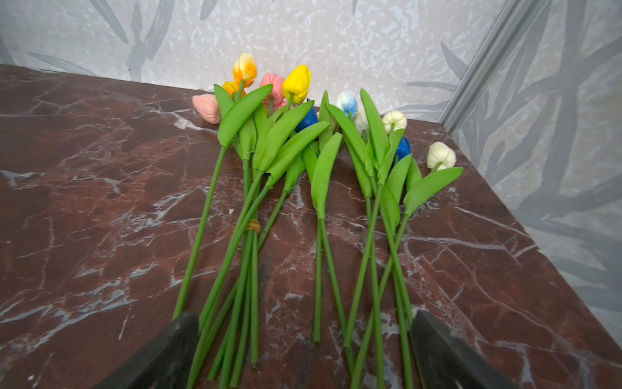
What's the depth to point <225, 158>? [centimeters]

27.2cm

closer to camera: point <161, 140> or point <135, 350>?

point <135, 350>

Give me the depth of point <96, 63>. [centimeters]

38.4cm

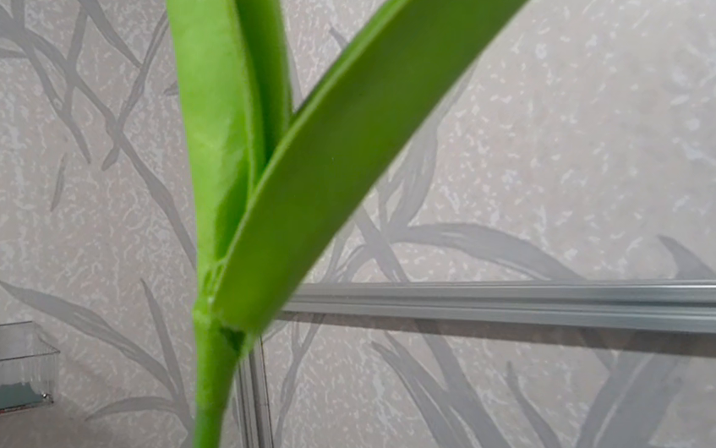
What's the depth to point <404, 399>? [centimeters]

66.2cm

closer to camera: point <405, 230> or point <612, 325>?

point <612, 325>

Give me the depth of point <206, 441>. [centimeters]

8.5cm

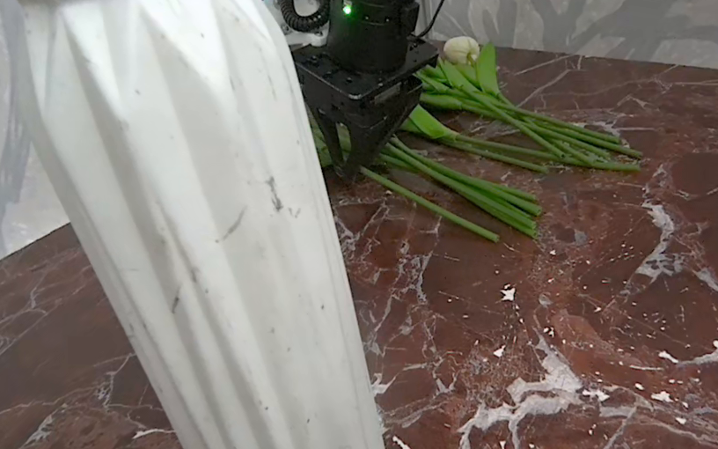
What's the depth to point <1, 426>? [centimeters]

36.1cm

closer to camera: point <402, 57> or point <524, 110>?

point <402, 57>

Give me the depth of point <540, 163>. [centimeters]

50.5cm

